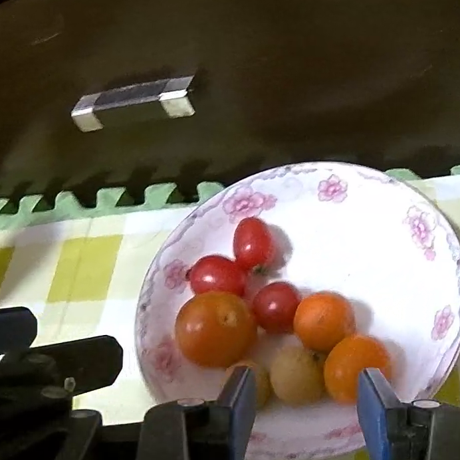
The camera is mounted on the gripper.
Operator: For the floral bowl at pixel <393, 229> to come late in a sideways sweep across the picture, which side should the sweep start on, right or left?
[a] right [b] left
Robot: b
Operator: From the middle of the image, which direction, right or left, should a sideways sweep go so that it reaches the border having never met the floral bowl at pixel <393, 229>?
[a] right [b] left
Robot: b
